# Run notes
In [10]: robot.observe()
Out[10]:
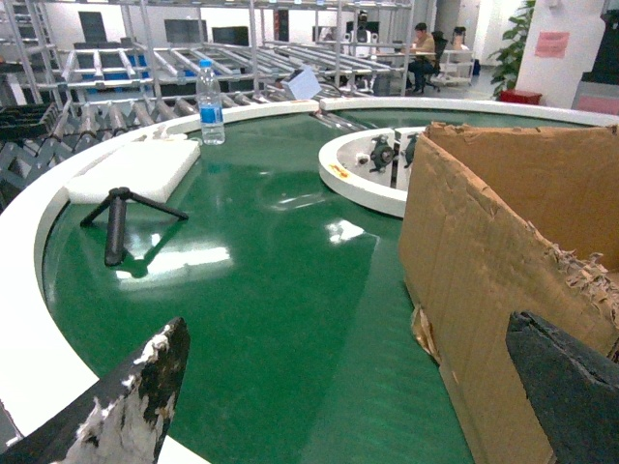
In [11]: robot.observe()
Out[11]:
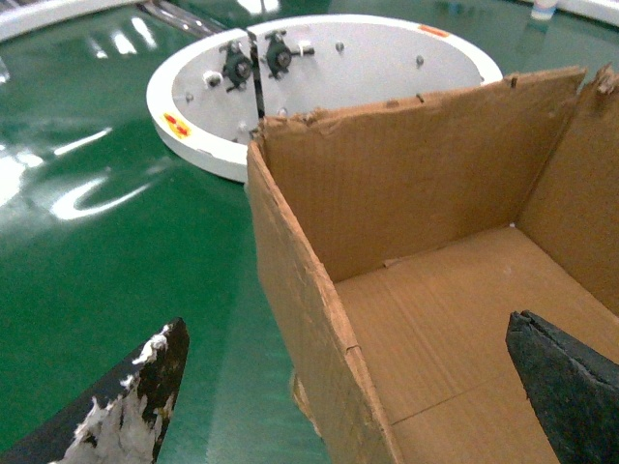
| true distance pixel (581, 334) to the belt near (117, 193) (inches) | 22.5 |
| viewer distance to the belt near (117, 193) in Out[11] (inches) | 20.7 |
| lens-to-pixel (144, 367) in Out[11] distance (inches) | 3.1 |
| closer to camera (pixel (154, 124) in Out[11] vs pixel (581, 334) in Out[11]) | pixel (581, 334) in Out[11] |
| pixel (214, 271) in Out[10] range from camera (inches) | 21.0 |
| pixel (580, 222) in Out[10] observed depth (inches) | 19.2 |
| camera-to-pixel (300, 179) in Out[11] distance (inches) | 11.9 |
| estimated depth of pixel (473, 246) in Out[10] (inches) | 11.3 |
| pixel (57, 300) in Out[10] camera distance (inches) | 19.0 |
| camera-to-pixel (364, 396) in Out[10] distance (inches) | 13.7 |
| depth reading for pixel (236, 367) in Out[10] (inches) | 14.9 |
